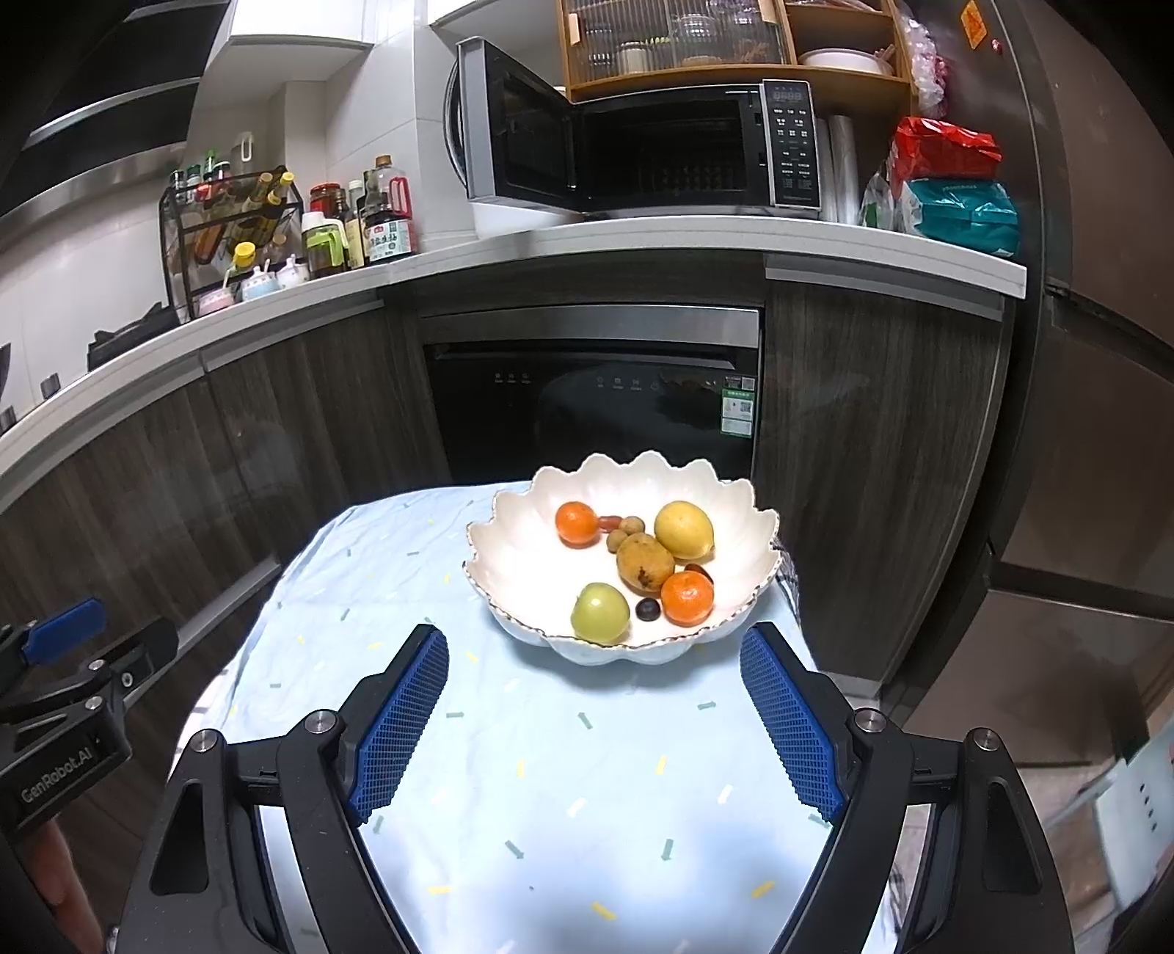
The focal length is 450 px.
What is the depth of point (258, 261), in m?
0.657
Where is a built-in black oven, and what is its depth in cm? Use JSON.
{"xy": [532, 389], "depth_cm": 70.1}
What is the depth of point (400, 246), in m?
0.718
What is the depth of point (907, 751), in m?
0.058
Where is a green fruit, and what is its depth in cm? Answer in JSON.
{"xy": [601, 610], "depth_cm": 34.3}
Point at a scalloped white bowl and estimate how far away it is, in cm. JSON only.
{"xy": [527, 574], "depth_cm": 43.5}
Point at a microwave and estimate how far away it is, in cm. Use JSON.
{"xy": [731, 147], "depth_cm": 57.5}
